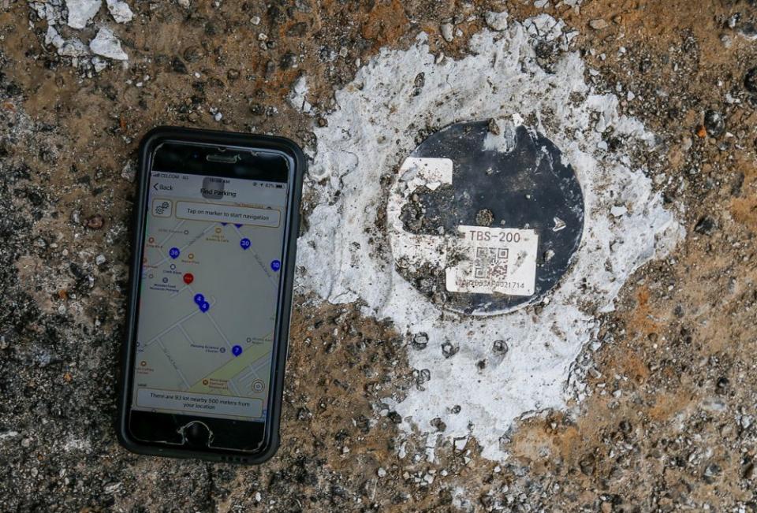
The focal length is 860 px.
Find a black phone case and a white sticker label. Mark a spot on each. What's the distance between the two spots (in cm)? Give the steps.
Black phone case: pixel (281, 306), depth ≈ 37.4 cm
White sticker label: pixel (494, 261), depth ≈ 38.5 cm
Difference across the image ≈ 9.5 cm
Depth difference = 38.5 - 37.4 = 1.1 cm
Straight-line distance = √(difference across the image² + depth difference²) = √(9.5² + 1.1²) = 9.6 cm
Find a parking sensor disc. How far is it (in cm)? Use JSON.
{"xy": [485, 217], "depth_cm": 38.3}
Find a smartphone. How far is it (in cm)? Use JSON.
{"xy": [210, 295], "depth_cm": 37.3}
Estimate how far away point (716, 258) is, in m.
0.389
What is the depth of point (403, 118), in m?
0.383
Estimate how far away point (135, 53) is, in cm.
37.9
